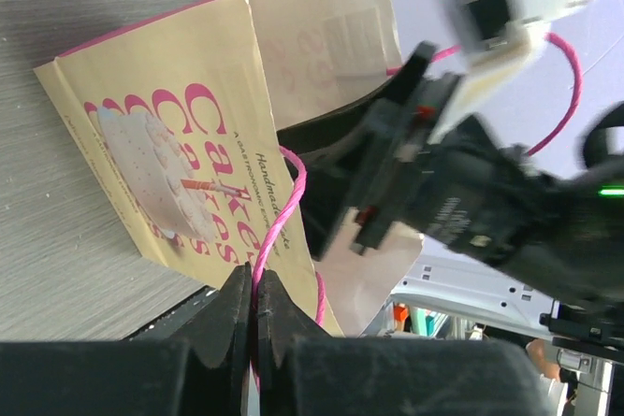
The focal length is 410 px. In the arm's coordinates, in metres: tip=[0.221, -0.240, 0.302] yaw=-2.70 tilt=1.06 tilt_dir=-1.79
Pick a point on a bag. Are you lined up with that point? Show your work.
Bag: pixel (169, 104)
Where the gripper would land, going straight down: (6, 219)
Offset right in the image ~ 0.040 m
Offset up in the image ~ 0.077 m
Image right, in the arm's axes = (cos(yaw), sin(yaw)) = (cos(-2.70), sin(-2.70)) = (-0.904, -0.427)
Image up, in the arm's axes = (-sin(yaw), cos(yaw)) = (0.427, -0.904)
Move = offset right * image right + offset up * image up = 0.040 * (-0.904, -0.427) + 0.077 * (0.427, -0.904) = (-0.003, -0.087) m
Goal = tip + move = (0.221, -0.240) + (-0.003, -0.087) = (0.218, -0.327) m
Length of the move = sqrt((-0.003)**2 + (-0.087)**2) = 0.087 m
Lined up (within 0.02 m)? 0.087 >= 0.02, so no
